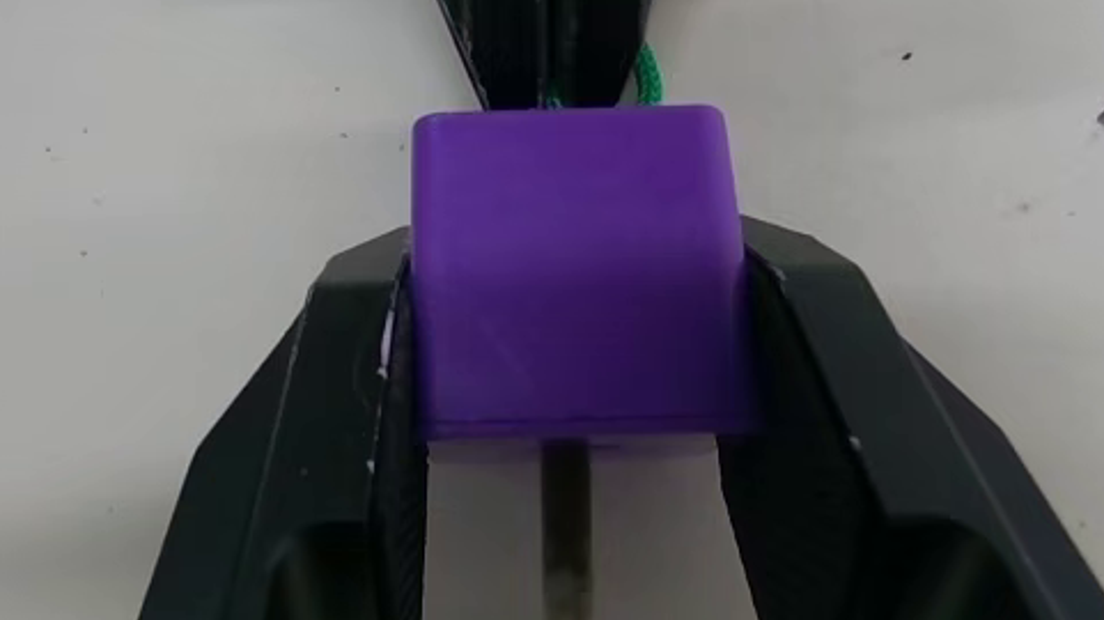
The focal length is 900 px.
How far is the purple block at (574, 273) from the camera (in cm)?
8.0
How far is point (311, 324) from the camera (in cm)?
7.1
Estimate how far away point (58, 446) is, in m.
0.097
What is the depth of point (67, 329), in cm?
10.1
